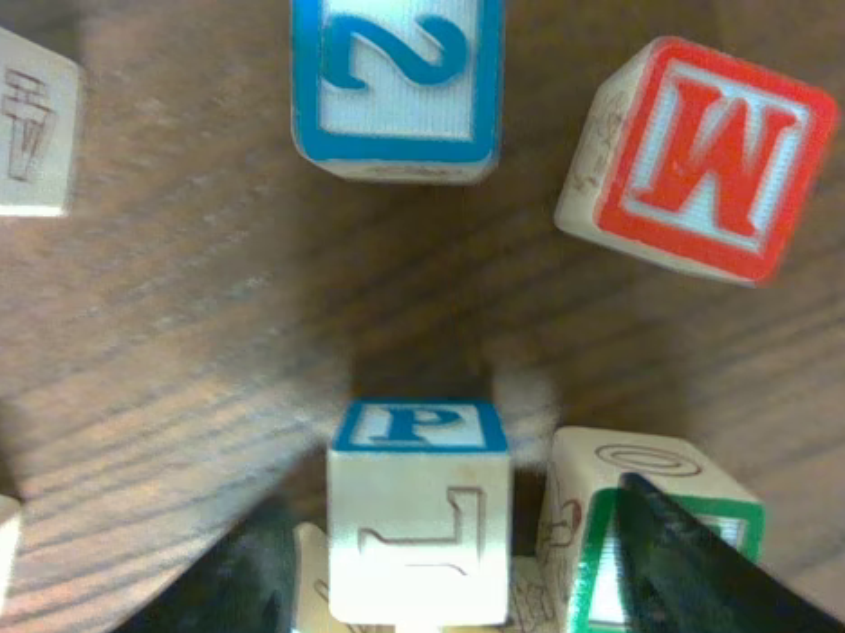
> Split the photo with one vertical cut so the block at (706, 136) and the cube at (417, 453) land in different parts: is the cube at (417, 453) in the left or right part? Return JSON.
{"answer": "left"}
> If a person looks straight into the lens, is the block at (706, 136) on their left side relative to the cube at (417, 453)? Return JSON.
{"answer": "yes"}
